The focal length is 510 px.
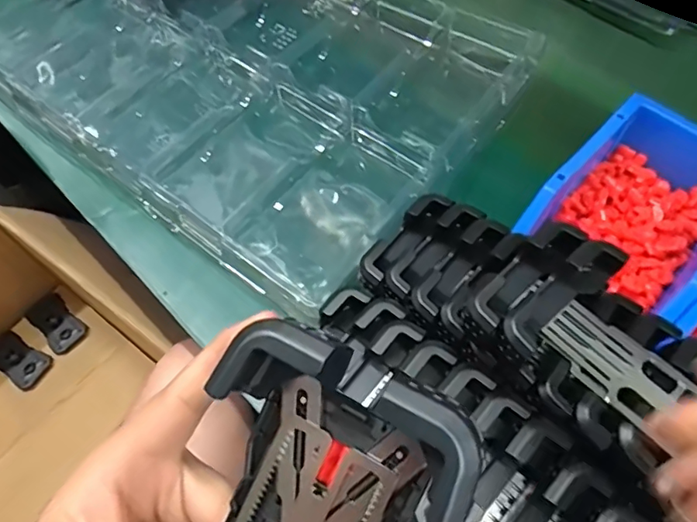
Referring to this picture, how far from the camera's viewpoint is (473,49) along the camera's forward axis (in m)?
0.581

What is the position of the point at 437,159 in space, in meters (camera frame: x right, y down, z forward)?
(0.078, -0.089, 0.450)

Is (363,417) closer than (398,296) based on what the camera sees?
Yes

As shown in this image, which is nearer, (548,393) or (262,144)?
(548,393)

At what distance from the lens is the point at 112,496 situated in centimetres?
18.3

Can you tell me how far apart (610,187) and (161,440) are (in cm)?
40.3

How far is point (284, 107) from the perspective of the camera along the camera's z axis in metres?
0.531

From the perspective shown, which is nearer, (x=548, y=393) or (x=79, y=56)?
(x=548, y=393)

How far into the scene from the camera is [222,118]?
19.20 inches

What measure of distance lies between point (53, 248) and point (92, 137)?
332mm

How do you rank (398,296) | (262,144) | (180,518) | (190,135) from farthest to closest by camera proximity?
(262,144) > (190,135) > (398,296) > (180,518)

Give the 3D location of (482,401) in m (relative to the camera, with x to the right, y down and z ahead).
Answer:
(0.077, 0.081, 0.305)

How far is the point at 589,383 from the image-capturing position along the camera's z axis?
0.308m

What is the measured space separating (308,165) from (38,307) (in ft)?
2.182

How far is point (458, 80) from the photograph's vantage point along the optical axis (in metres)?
0.579

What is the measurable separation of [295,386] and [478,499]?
0.172 m

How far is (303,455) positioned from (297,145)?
40.3 centimetres

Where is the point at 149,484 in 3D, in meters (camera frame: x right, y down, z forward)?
(-0.074, 0.082, 0.191)

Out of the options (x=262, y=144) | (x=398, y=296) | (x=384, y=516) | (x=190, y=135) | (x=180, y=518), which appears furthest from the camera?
(x=262, y=144)

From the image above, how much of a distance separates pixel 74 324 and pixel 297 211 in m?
0.588

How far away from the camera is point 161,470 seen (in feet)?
0.630

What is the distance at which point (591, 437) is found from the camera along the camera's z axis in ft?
0.984

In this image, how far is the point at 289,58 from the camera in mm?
533
